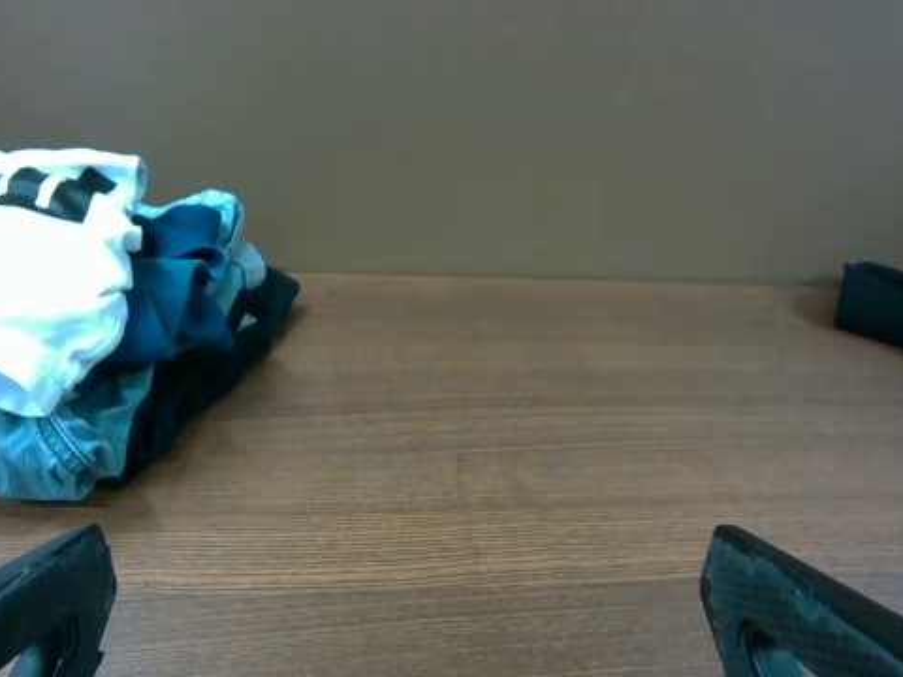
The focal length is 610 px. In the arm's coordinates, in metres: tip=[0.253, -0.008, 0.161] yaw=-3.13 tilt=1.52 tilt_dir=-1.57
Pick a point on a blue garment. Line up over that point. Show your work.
Blue garment: at (32, 459)
Going straight down, the gripper lands: below the picture
Offset right in the picture ≈ -0.173 m
Offset up in the picture ≈ 0.163 m
Picture right, in the arm's axes = (cos(yaw), sin(yaw)) = (cos(-3.13), sin(-3.13)) = (-1.000, -0.012)
Picture up, in the arm's axes = (-sin(yaw), cos(yaw)) = (0.012, -1.000)
Move = offset right · picture right + offset up · picture up = -0.173 · (-1.000, -0.012) + 0.163 · (0.012, -1.000) = (0.175, -0.161) m
Goal = tip + move = (0.253, -0.008) + (0.175, -0.161) = (0.428, -0.169) m
Distance to move = √(0.175² + (-0.161)²) = 0.238 m
Lined up to begin with (within 0.02 m)? 0.238 ≥ 0.02, so no
